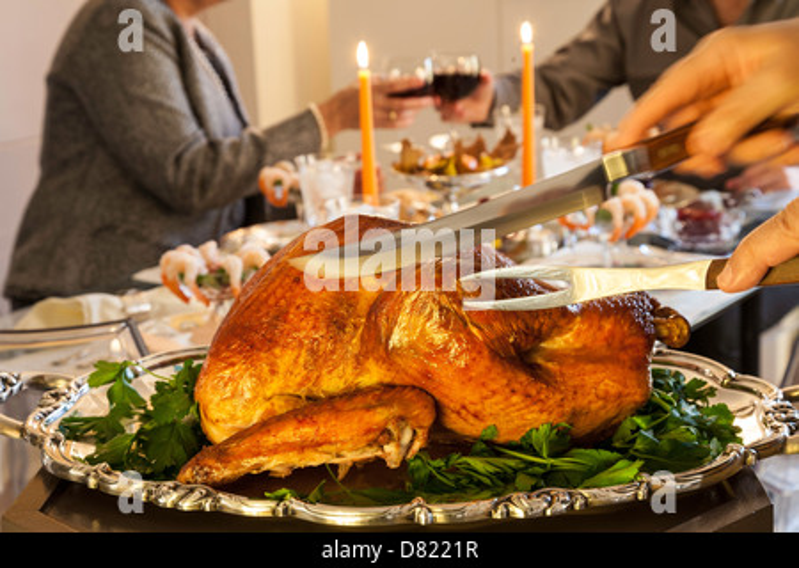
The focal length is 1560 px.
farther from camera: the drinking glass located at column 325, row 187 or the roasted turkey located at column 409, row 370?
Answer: The drinking glass.
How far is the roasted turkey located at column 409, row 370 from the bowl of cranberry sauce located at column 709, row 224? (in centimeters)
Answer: Roughly 84 centimeters.
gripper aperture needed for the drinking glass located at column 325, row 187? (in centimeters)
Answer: Roughly 7 centimeters.
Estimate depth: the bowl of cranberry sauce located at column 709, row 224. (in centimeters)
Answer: Roughly 206 centimeters.
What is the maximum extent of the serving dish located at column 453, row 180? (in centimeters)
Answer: Roughly 16 centimeters.
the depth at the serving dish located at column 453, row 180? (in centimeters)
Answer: Roughly 211 centimeters.
